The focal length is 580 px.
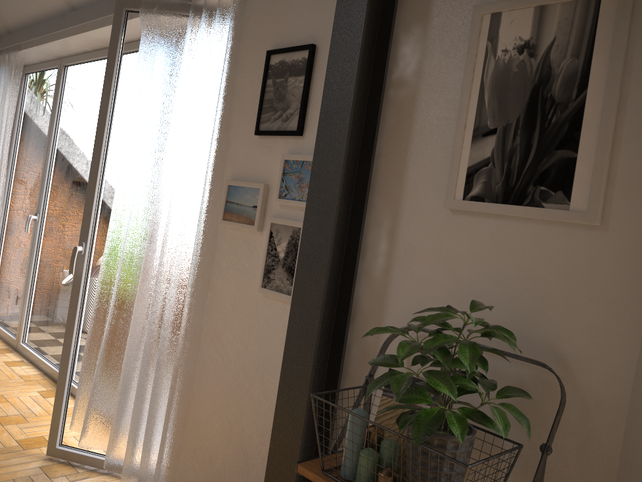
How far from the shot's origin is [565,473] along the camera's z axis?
137 centimetres

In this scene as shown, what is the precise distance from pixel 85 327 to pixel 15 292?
2245 millimetres

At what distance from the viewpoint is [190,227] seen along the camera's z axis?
2.47 m

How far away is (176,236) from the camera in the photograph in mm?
2562

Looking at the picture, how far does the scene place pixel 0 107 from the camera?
4426 mm

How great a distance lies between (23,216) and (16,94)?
0.97 meters

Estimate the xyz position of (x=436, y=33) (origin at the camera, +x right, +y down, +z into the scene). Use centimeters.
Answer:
(35, -62, 172)

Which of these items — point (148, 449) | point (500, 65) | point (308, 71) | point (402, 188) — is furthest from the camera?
point (148, 449)

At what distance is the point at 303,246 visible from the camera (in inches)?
70.6

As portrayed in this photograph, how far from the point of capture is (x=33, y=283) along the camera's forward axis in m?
4.44

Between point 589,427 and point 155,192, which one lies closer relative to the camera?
point 589,427

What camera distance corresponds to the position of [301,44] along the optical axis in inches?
84.1

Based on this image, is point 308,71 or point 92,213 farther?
point 92,213

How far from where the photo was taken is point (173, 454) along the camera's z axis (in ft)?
7.94

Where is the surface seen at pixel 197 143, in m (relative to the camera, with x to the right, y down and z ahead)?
(-0.53, -0.42, 2.47)

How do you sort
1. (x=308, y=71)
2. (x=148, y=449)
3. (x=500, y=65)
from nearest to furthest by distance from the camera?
(x=500, y=65), (x=308, y=71), (x=148, y=449)

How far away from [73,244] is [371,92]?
290 centimetres

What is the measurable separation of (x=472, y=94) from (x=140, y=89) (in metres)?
1.72

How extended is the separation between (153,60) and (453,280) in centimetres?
183

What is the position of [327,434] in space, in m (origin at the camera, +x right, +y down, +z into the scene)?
(0.02, 0.60, 1.83)

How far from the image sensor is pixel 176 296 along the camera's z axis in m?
2.47

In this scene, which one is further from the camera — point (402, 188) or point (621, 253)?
point (402, 188)

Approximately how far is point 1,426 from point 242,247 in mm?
1871
